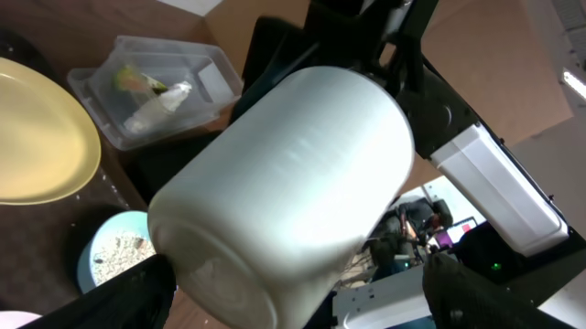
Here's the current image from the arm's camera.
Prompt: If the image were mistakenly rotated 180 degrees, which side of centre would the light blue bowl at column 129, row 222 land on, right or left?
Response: right

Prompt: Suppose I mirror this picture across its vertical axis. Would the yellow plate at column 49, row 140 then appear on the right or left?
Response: right

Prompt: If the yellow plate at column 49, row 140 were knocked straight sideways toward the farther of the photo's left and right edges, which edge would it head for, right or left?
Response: right

